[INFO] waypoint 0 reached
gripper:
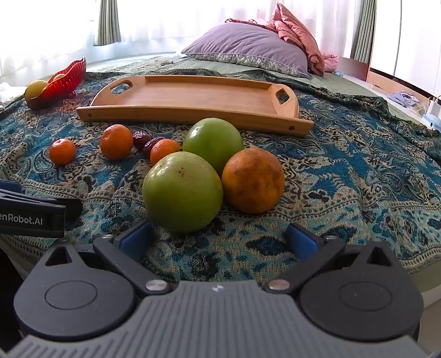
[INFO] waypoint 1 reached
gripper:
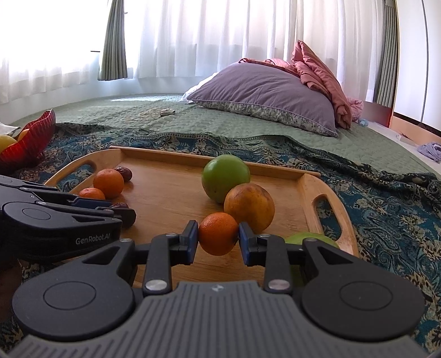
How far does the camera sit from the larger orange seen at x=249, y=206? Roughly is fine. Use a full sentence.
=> Measured from the camera, the larger orange seen at x=249, y=206 is 7 inches away.
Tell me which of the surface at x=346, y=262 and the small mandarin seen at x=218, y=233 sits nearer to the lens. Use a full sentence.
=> Comparing the surface at x=346, y=262 with the small mandarin seen at x=218, y=233, the nearer to the camera is the surface at x=346, y=262.
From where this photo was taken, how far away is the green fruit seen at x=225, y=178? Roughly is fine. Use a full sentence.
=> As far as I can tell, the green fruit seen at x=225, y=178 is 9 inches from the camera.
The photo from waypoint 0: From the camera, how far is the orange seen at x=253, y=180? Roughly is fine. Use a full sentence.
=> Seen from the camera, the orange seen at x=253, y=180 lies at a depth of 6 inches.
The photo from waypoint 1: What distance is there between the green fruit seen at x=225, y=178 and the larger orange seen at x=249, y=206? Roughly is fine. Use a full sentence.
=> The actual distance between the green fruit seen at x=225, y=178 and the larger orange seen at x=249, y=206 is close to 2 inches.
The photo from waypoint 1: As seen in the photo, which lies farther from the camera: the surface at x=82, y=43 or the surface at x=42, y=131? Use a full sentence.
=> Given the surface at x=82, y=43 and the surface at x=42, y=131, the farther one from the lens is the surface at x=82, y=43.
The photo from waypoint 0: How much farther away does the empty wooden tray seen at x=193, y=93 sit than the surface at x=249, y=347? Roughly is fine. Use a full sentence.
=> The depth of the empty wooden tray seen at x=193, y=93 minus the depth of the surface at x=249, y=347 comes out to 14 inches.
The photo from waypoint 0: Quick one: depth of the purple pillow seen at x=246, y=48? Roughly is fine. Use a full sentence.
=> The purple pillow seen at x=246, y=48 sits 34 inches from the camera.
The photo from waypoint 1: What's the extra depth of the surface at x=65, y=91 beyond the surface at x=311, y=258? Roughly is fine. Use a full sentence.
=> The camera's distance to the surface at x=65, y=91 is greater than its distance to the surface at x=311, y=258 by 40 inches.
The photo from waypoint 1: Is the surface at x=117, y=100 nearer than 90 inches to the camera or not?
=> yes
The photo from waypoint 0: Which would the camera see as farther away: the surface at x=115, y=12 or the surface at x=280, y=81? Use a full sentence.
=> Between the surface at x=115, y=12 and the surface at x=280, y=81, the object deeper in the scene is the surface at x=115, y=12.
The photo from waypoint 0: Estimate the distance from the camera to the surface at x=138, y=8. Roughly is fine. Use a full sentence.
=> The surface at x=138, y=8 appears at a camera distance of 49 inches.
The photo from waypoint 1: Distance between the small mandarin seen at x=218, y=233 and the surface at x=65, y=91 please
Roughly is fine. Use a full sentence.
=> The vector from the small mandarin seen at x=218, y=233 to the surface at x=65, y=91 has a length of 63 inches.
